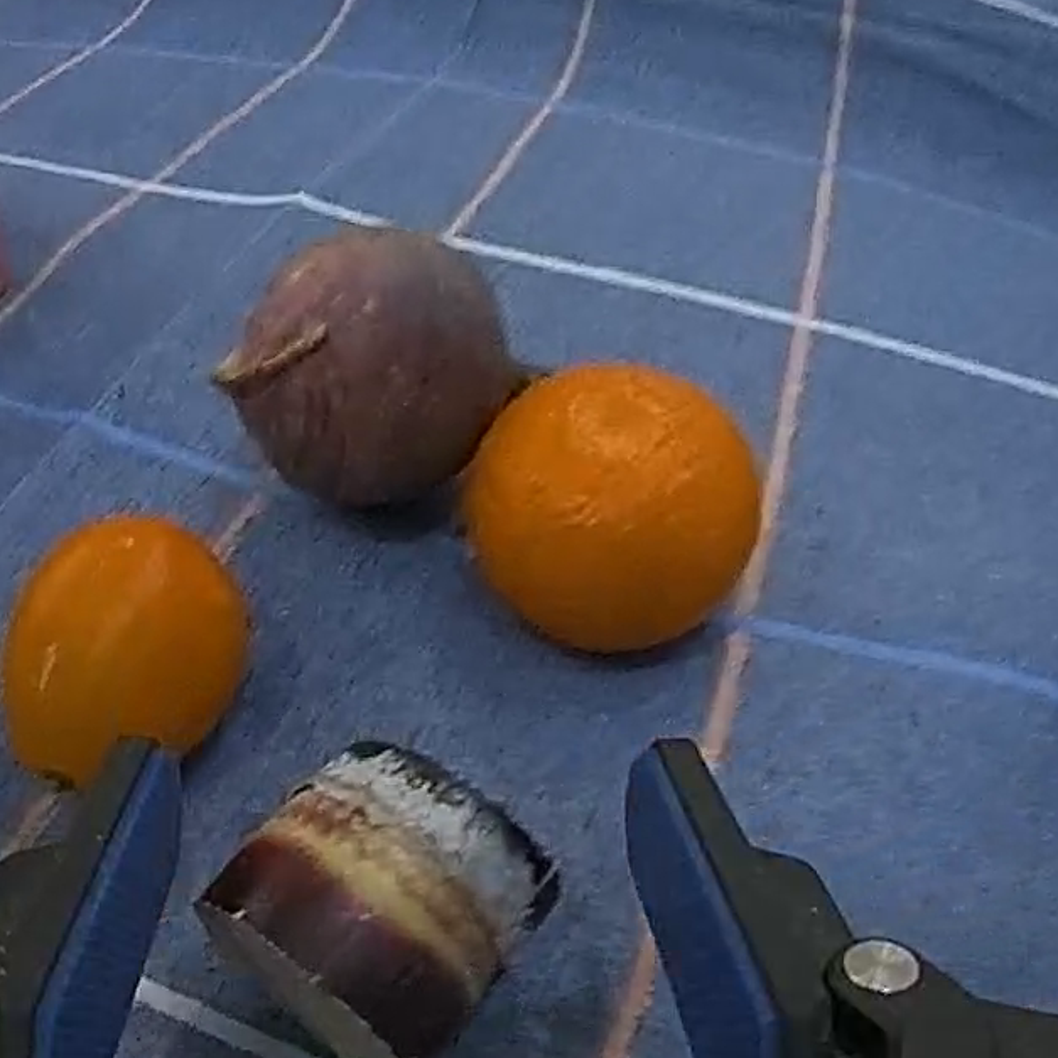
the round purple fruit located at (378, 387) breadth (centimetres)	4.2
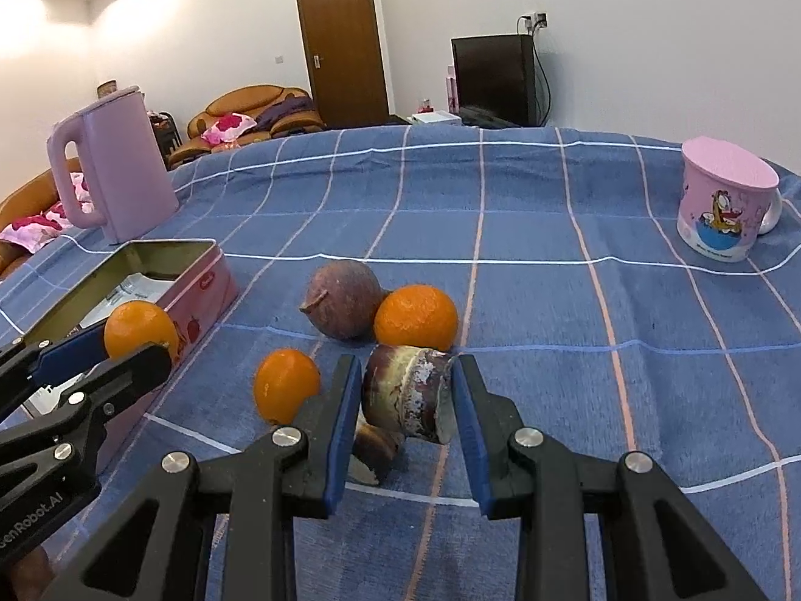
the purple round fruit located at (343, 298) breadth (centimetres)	4.2
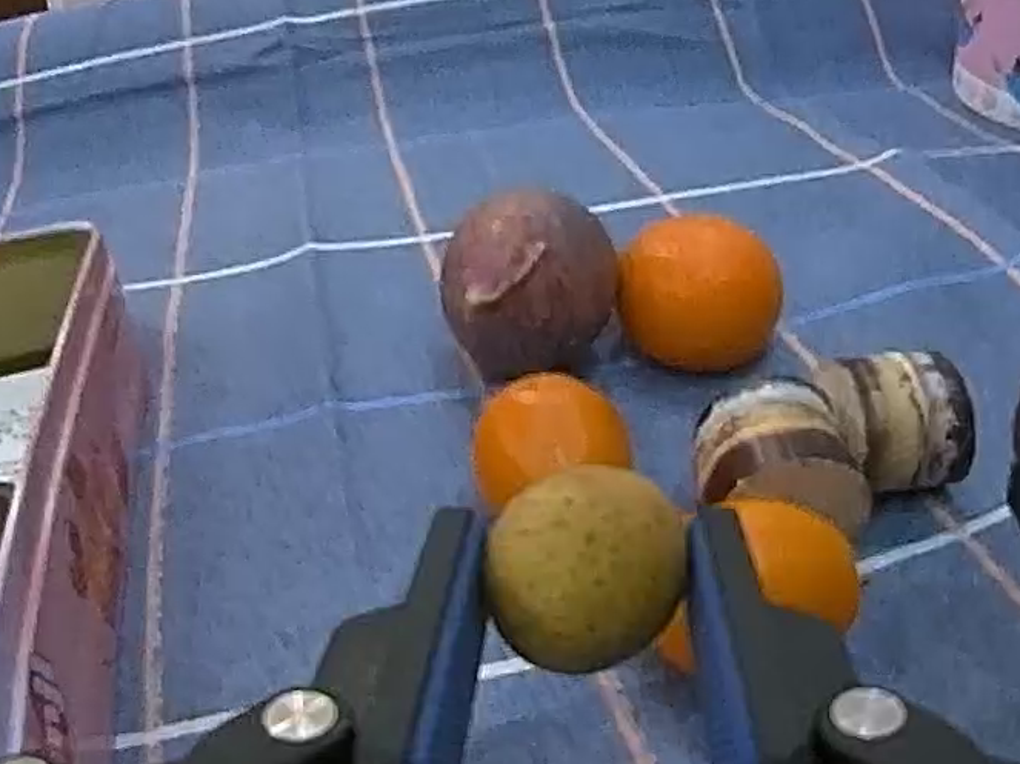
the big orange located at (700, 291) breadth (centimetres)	4.4
